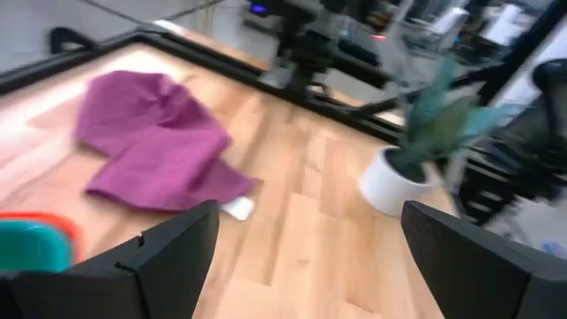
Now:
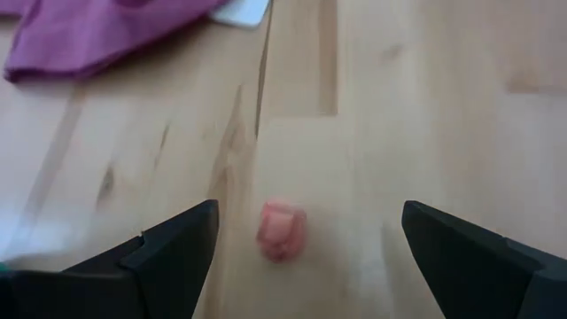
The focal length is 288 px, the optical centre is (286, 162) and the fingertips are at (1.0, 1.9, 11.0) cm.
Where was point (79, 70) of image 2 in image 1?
[140, 207]
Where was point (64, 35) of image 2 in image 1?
[134, 180]
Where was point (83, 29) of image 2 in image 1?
[149, 182]
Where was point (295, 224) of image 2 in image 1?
out of view
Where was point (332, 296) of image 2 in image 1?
out of view
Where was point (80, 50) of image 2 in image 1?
[143, 195]
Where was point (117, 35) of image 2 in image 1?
[176, 200]
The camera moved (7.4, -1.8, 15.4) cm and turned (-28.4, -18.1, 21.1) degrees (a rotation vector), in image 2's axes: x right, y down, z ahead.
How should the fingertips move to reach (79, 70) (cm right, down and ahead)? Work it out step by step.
In image 1: (140, 207)
Lens distortion: small
Corrected for the turn = (140, 207) rotated by (28.4, 18.1, -21.1) degrees = (238, 96)
Shift in x = 238 - 79 = 159 px
Pixels from centre = 238 - 286 = -48 px
Depth = (focal length · move right - pixels from centre · move ahead) / shift = (288 · 7.4 - (-48) · 15.4) / 159 = (2131.2 - (-739.2)) / 159 = 2870.4 / 159 = 18.1 cm
Right of the camera ≈ -13.2 cm
Down from the camera ≈ -5.9 cm
Offset = (right, down, depth) - fingertips = (-13.2, -5.9, 18.1) - (1.0, 1.9, 11.0) = (-14.2, -7.8, 7.1) cm
Would closing now pinch that exact spot? no
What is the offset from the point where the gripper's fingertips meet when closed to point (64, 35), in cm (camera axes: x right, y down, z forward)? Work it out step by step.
In image 1: (134, 180)
Lens distortion: small
Corrected for the turn = (134, 180) rotated by (28.4, 18.1, -21.1) degrees = (221, 74)
Shift in x = 221 - 64 = 157 px
Pixels from centre = 221 - 286 = -65 px
Depth = (focal length · move right - pixels from centre · move ahead) / shift = (288 · 7.4 - (-65) · 15.4) / 157 = (2131.2 - (-1001)) / 157 = 3132.2 / 157 = 20.0 cm
Right of the camera ≈ -15.7 cm
Down from the camera ≈ -8.9 cm
Offset = (right, down, depth) - fingertips = (-15.7, -8.9, 20.0) - (1.0, 1.9, 11.0) = (-16.7, -10.8, 9.0) cm
Would closing now pinch that exact spot? no
